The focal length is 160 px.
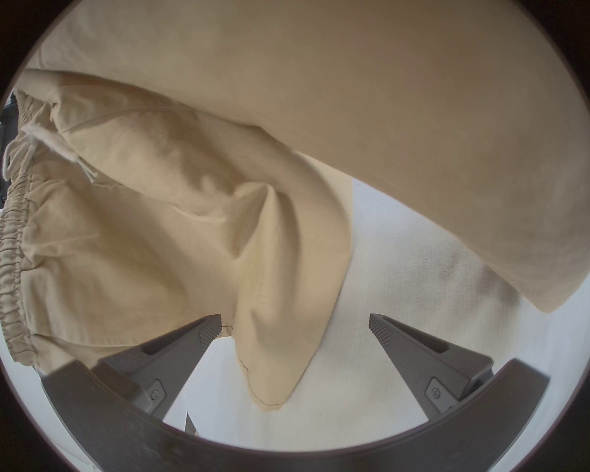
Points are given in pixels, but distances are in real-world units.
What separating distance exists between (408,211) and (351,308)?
9.0cm

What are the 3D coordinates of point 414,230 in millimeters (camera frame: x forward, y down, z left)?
(103, -4, -92)

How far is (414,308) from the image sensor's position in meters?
0.082

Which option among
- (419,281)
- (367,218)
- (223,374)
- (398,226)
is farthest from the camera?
(223,374)

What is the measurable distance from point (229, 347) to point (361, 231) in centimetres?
21.4

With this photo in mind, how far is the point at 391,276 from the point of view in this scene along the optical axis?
0.336ft

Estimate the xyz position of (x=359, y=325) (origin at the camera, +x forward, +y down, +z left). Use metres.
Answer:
(0.100, 0.065, -0.047)

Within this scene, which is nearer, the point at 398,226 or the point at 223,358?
the point at 398,226

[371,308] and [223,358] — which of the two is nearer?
[371,308]

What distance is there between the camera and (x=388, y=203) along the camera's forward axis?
0.127 metres

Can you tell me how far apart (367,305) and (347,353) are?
39mm

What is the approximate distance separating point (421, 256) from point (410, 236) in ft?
0.060

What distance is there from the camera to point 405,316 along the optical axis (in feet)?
0.275

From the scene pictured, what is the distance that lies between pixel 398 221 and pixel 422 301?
0.211ft

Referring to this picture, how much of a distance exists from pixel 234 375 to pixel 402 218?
248 mm

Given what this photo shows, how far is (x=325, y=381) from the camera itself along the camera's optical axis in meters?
0.093

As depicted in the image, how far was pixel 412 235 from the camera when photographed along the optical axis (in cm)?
10.3

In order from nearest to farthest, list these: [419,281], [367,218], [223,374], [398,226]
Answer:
[419,281] → [398,226] → [367,218] → [223,374]

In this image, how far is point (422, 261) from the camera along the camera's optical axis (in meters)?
0.091

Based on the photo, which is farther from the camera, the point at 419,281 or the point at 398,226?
the point at 398,226

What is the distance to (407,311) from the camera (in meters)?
0.084

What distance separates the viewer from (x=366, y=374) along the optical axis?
7.9 cm

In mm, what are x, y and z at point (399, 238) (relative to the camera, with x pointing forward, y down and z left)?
(109, 2, -81)
